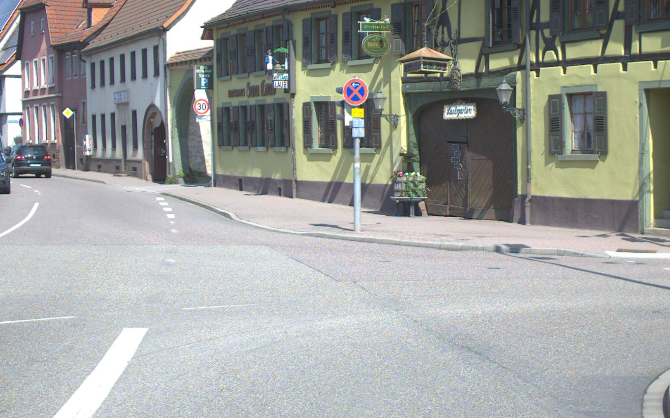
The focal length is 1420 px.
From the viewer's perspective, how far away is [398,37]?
127ft

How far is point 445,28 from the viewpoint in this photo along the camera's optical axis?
1465 inches

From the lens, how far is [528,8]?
34.1 m

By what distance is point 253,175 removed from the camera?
49.6 meters

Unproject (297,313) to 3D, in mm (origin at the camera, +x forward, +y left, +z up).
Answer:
(16141, 426, -1184)

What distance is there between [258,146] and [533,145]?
16.9 meters

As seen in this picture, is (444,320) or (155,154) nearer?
(444,320)

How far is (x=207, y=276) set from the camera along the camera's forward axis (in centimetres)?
2111

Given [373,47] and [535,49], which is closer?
[535,49]

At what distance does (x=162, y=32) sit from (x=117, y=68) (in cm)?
1102

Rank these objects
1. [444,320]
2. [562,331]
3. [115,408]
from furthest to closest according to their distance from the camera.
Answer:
[444,320]
[562,331]
[115,408]

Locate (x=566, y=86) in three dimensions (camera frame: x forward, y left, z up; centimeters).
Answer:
(3307, -541, 286)

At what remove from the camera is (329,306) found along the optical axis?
17034 millimetres

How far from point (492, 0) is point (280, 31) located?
40.0 feet

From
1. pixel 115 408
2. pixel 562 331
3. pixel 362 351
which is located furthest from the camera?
pixel 562 331

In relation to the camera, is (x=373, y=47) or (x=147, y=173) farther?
(x=147, y=173)

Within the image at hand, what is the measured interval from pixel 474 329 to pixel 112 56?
56673 millimetres

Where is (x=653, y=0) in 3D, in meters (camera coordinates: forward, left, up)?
(30.42, -6.85, 4.45)

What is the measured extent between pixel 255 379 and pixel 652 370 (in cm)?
329

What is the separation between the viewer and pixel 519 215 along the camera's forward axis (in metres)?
35.3

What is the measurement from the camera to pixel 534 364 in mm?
11892

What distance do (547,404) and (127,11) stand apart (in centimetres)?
6672

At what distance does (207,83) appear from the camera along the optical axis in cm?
5173
